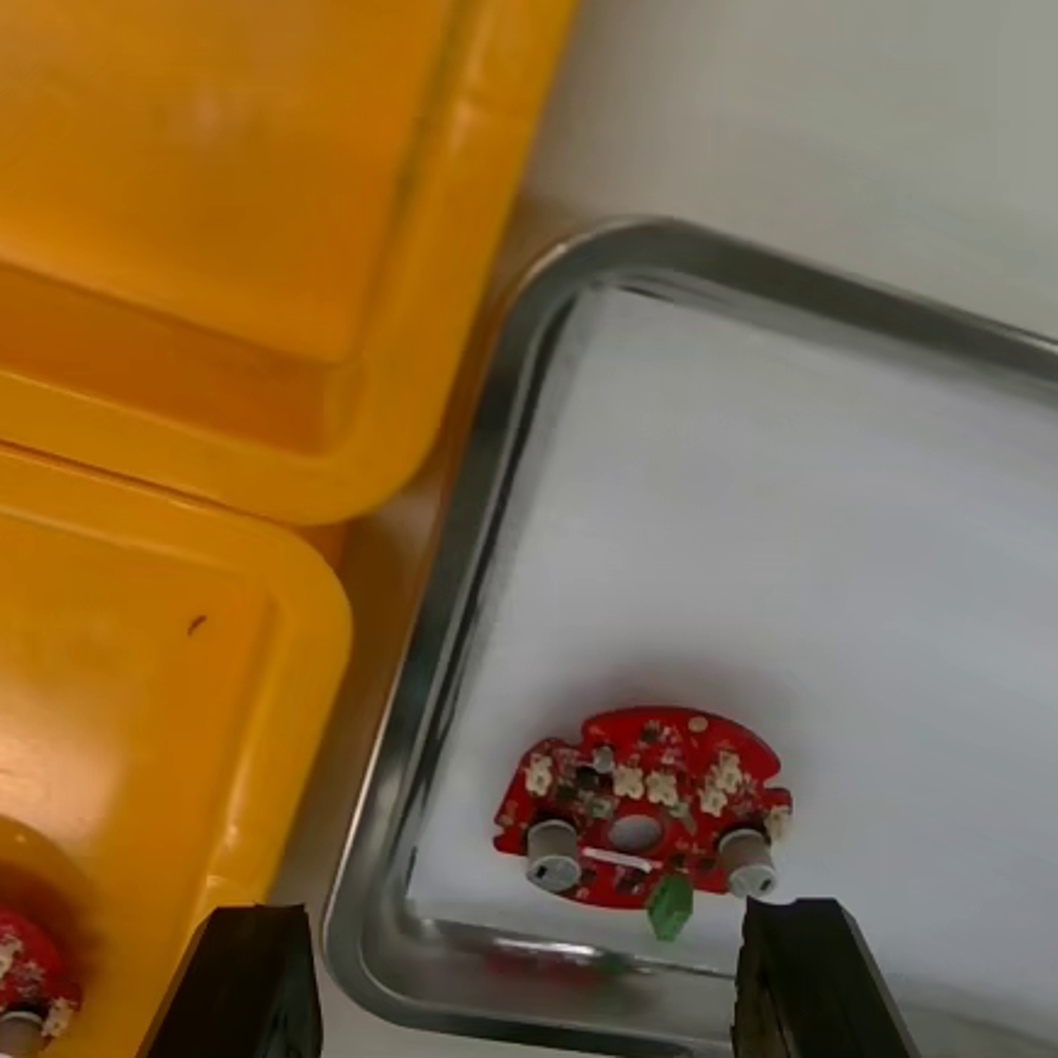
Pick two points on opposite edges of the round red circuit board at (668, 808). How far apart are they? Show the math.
Physical span ≈ 9.3 cm
Opposite edges: (499, 808), (789, 808)
Span in pixels = 789 - 499 = 290 px
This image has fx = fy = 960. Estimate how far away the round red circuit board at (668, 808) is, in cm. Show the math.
Distance = focal length · physical span / span in pixels = 960 · 9.3 / 290 = 30.8 cm
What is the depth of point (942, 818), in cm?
32.9
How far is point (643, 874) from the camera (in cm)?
31.7
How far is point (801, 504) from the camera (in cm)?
28.6
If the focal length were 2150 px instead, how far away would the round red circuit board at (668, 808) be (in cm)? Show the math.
Distance = focal length · physical span / span in pixels = 2150 · 9.3 / 290 = 68.9 cm
